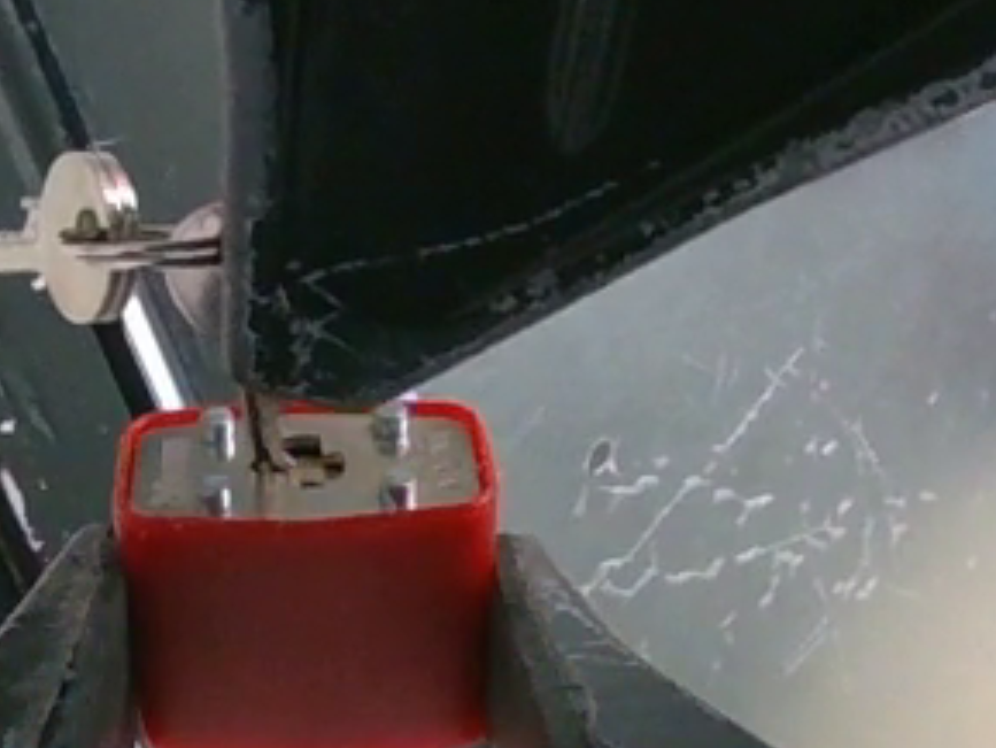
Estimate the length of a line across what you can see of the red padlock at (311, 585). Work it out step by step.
Real span: about 3.2 cm
Opposite edges: (127, 592), (493, 580)
Span in pixels = sqrt((493 - 127)^2 + (592 - 580)^2) = 366 px
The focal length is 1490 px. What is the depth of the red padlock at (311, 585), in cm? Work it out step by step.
Distance = focal length * real span / span in pixels = 1490 * 3.2 / 366 = 13.0 cm
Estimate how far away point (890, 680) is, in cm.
58.3
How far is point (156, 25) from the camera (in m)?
0.410
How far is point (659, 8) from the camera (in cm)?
8.9
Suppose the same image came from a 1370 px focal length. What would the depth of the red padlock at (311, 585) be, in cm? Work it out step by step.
Distance = focal length * real span / span in pixels = 1370 * 3.2 / 366 = 12.0 cm
